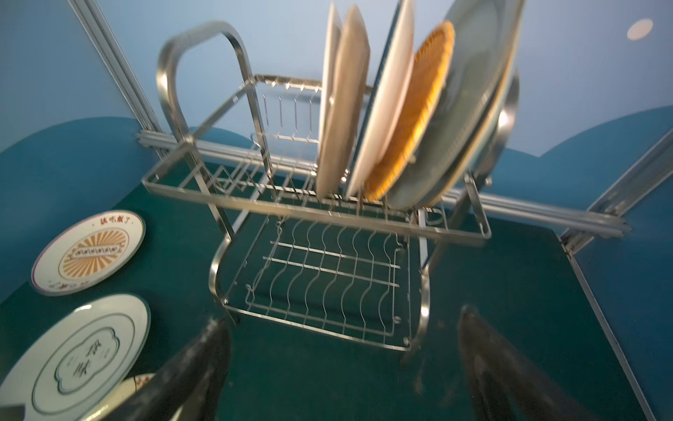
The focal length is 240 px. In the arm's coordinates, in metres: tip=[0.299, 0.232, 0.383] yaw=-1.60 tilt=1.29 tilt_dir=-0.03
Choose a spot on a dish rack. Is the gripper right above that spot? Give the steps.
Dish rack: pixel (330, 271)
Where the gripper would land: below the image
Gap right in the image ≈ -0.009 m
Gap up in the image ≈ 0.230 m
Image right, in the arm's axes = (cos(yaw), sin(yaw)) = (cos(-1.60), sin(-1.60)) = (-0.029, -1.000)
Image up, in the arm's axes = (-sin(yaw), cos(yaw)) = (1.000, -0.029)
Move = gap right · image right + gap up · image up = -0.009 · (-0.029, -1.000) + 0.230 · (1.000, -0.029) = (0.230, 0.002) m
New position = tip + move = (0.299, 0.232) + (0.230, 0.002) = (0.529, 0.234) m
Length of the move = √(0.230² + 0.002²) = 0.230 m
Lined up (within 0.02 m)? 0.230 ≥ 0.02, so no
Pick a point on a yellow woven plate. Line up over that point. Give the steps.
Yellow woven plate: pixel (433, 54)
Where the gripper would land: below the image
Gap right in the image ≈ 0.079 m
Gap up in the image ≈ 0.174 m
Image right, in the arm's axes = (cos(yaw), sin(yaw)) = (cos(-1.60), sin(-1.60)) = (-0.029, -1.000)
Image up, in the arm's axes = (-sin(yaw), cos(yaw)) = (1.000, -0.029)
Move = gap right · image right + gap up · image up = 0.079 · (-0.029, -1.000) + 0.174 · (1.000, -0.029) = (0.172, -0.084) m
New position = tip + move = (0.299, 0.232) + (0.172, -0.084) = (0.471, 0.148) m
Length of the move = √(0.172² + (-0.084)²) = 0.191 m
Lined up already (within 0.02 m)? 0.191 ≥ 0.02, so no
